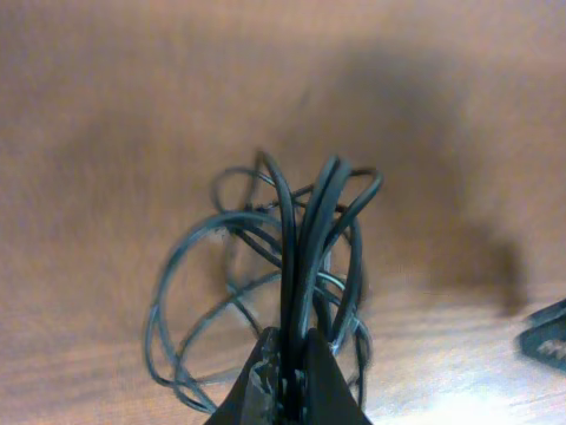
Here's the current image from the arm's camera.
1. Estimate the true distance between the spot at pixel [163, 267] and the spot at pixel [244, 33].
About 19.3 centimetres
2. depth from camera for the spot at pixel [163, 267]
About 26.2 centimetres
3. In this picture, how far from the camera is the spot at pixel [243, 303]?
About 27.3 centimetres
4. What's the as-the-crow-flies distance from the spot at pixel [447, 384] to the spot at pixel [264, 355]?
About 29.3 centimetres
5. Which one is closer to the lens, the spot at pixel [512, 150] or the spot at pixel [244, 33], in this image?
The spot at pixel [244, 33]
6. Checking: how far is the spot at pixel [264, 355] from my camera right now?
About 7.6 centimetres
